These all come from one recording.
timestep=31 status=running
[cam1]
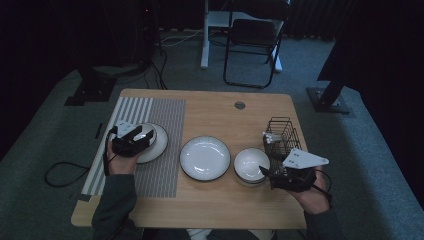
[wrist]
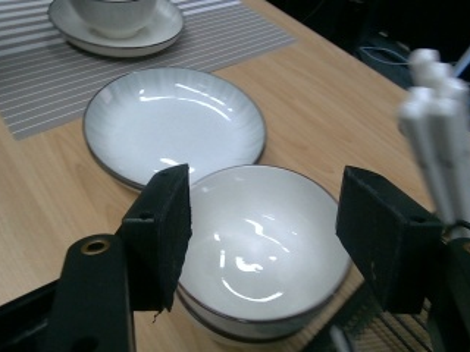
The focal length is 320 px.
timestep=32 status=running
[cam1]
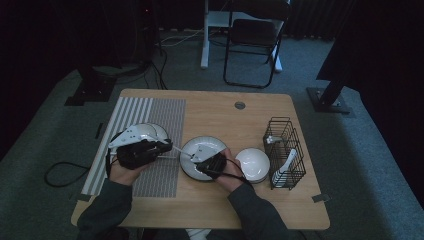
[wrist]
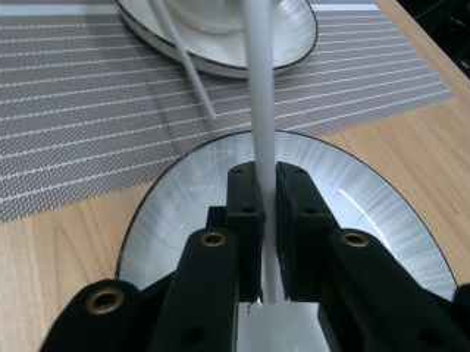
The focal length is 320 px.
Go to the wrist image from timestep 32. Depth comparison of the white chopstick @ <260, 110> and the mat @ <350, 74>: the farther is the mat.
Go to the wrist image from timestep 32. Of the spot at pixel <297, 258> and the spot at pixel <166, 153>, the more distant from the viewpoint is the spot at pixel <166, 153>.
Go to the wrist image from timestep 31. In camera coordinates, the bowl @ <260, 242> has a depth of 23 cm.
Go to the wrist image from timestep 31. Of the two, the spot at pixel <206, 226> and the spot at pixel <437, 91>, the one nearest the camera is the spot at pixel <437, 91>.
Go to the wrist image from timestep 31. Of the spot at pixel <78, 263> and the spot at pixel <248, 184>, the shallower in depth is the spot at pixel <78, 263>.
